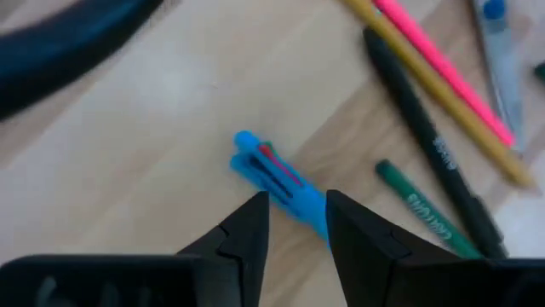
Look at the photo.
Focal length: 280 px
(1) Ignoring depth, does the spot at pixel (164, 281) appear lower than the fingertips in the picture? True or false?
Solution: true
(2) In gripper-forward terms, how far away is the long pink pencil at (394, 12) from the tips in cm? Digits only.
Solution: 5.2
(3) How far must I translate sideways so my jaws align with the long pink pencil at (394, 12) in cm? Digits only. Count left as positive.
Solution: -4.8
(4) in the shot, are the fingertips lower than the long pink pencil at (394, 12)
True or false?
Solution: true
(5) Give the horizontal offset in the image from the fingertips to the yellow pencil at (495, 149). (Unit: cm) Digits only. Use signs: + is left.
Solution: -10.6
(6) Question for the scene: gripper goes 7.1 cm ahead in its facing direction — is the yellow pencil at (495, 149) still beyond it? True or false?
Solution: false
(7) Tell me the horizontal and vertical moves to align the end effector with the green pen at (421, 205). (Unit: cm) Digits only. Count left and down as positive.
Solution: [-6.3, 1.5]
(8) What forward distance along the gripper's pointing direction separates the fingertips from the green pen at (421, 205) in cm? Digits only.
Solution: 2.4
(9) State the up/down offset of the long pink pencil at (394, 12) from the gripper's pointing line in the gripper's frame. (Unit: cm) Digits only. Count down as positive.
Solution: -7.6
